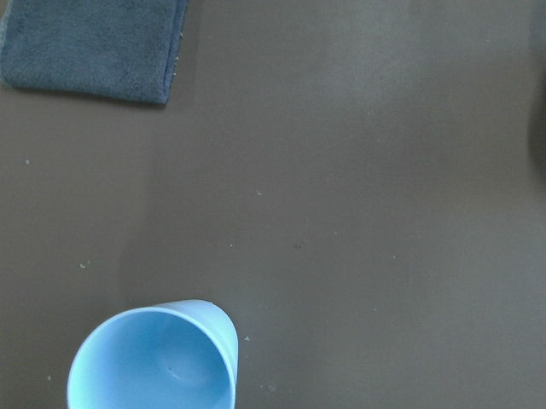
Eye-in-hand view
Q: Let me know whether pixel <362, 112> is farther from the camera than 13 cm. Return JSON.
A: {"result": true}
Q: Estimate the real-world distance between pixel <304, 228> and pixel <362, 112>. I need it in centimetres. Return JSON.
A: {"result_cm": 8.8}
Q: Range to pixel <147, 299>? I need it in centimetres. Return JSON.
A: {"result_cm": 26.5}
